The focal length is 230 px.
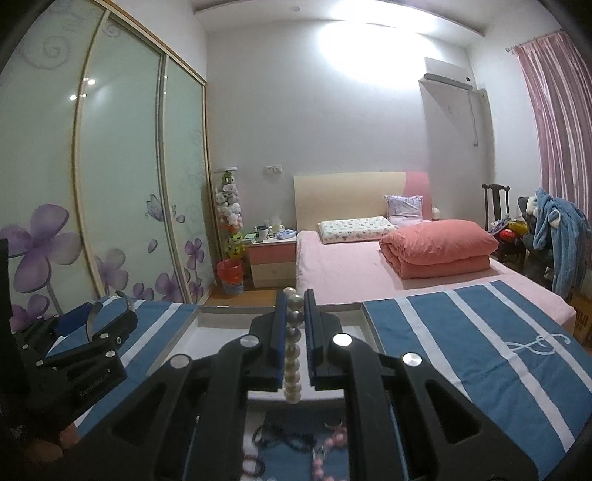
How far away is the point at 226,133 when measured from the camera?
2103 mm

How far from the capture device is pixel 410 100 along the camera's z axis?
1934 mm

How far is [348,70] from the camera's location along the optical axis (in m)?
1.89

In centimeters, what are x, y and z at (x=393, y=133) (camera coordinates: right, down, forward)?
(104.3, -113.5, 204.7)

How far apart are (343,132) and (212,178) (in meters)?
1.41

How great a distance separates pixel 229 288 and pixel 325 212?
1.17m

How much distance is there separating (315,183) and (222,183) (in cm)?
90.0

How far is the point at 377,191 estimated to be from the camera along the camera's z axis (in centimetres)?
212.9

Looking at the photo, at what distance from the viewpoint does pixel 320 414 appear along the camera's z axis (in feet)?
0.68

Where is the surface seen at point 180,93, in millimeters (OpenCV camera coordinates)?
(-1003, -1289, 1483)

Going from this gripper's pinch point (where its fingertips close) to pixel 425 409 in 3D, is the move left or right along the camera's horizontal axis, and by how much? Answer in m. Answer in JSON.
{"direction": "right", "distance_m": 0.034}

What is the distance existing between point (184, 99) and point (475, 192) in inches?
132.22

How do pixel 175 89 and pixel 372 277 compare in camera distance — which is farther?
pixel 175 89

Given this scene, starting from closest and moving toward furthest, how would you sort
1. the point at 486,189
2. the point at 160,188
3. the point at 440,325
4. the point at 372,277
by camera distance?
the point at 440,325 < the point at 372,277 < the point at 160,188 < the point at 486,189

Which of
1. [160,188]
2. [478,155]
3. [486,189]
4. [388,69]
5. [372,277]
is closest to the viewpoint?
[372,277]

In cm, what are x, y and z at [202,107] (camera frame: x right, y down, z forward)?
(-97.6, -141.2, 195.4)

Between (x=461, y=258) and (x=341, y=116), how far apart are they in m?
1.76

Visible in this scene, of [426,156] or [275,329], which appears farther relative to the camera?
[426,156]

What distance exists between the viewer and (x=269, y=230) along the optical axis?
2.17 meters

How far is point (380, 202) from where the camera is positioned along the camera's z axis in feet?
7.04

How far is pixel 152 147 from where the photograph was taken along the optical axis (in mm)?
1251

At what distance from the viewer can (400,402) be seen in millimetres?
54

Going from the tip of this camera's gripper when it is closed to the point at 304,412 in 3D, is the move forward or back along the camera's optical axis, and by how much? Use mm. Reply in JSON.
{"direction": "forward", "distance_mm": 81}

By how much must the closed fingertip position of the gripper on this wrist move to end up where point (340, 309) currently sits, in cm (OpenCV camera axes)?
(8.2, 8.6, 26.4)

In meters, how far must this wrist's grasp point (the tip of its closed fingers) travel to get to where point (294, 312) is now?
0.01

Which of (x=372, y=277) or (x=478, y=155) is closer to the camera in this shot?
(x=372, y=277)

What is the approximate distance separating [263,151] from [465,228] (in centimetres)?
189.6
